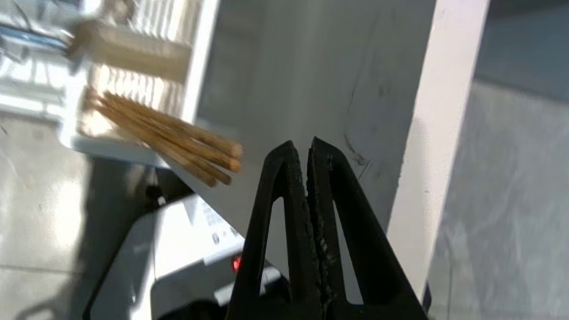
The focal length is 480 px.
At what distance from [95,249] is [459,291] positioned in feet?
2.594

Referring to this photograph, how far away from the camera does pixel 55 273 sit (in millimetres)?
797

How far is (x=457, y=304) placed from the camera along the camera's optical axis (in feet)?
3.544

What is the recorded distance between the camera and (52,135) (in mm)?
796

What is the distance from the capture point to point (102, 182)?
32.21 inches

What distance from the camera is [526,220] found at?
3.639ft

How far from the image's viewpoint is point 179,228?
2.072 feet

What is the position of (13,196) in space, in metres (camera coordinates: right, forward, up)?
(-0.461, 0.771, -0.062)

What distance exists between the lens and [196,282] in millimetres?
634

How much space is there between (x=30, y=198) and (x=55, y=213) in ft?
0.155

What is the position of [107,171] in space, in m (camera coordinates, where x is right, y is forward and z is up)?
(-0.316, 0.822, -0.022)

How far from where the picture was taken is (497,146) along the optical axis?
1.035m

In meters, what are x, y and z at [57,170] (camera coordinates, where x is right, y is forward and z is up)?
(-0.394, 0.792, -0.018)

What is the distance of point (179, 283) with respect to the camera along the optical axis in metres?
0.623
